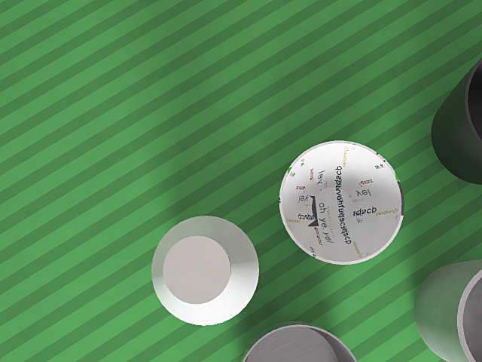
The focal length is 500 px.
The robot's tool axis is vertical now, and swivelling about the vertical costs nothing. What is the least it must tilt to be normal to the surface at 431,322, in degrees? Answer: 88°
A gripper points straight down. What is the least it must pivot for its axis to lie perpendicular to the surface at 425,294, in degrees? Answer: 87°
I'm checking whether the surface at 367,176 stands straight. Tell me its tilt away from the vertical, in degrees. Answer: 36°
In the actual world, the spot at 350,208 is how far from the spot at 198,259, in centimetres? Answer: 18.2 centimetres
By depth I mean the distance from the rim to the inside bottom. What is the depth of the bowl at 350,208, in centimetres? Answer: 3.6 centimetres
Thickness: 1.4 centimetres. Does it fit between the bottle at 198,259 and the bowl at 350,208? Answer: yes
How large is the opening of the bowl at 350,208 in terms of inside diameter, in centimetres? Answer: 8.1 centimetres
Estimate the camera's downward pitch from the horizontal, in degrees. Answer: 80°
